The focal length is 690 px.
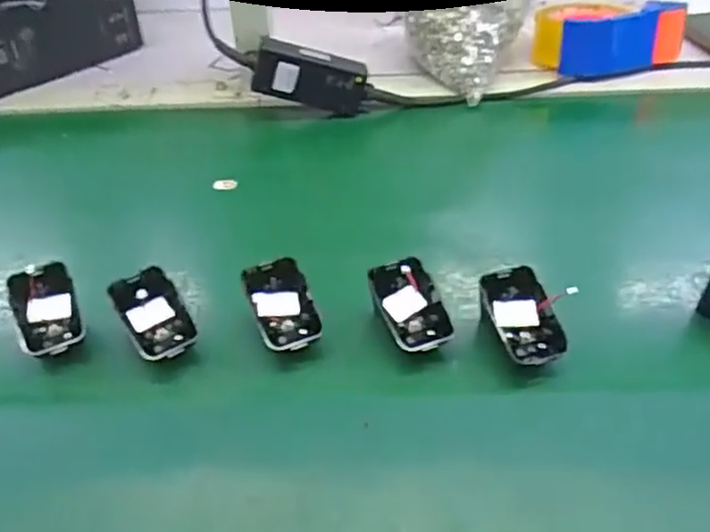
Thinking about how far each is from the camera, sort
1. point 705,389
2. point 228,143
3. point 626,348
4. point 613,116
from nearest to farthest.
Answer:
1. point 705,389
2. point 626,348
3. point 228,143
4. point 613,116

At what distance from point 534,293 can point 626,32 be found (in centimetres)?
42.4

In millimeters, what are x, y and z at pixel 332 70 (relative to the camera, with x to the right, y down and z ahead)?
(-23, -199, 700)

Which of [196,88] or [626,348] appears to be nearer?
[626,348]

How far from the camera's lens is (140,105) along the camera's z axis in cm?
76.4

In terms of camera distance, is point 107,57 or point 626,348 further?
point 107,57

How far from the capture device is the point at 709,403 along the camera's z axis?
45.0 cm

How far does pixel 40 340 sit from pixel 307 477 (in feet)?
0.719

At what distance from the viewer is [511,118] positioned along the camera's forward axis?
0.801 meters

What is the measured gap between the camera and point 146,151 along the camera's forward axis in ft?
2.417

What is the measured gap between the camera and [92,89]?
0.791m

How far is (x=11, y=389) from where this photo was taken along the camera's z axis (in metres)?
0.469

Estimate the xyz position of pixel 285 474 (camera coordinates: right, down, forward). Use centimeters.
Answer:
(-4.1, 12.2, 40.3)

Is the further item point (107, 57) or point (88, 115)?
point (107, 57)

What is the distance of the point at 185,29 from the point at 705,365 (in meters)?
0.715

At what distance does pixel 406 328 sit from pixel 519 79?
41.0 centimetres

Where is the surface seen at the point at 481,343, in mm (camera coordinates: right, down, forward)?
(90, 55, 496)

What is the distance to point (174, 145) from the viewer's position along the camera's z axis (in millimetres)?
744

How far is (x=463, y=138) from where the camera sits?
779 mm

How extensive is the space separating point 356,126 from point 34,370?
0.423m

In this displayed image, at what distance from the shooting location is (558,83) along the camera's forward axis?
78.1 cm

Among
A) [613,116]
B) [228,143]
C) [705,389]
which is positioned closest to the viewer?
[705,389]

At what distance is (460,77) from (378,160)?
12.4 cm
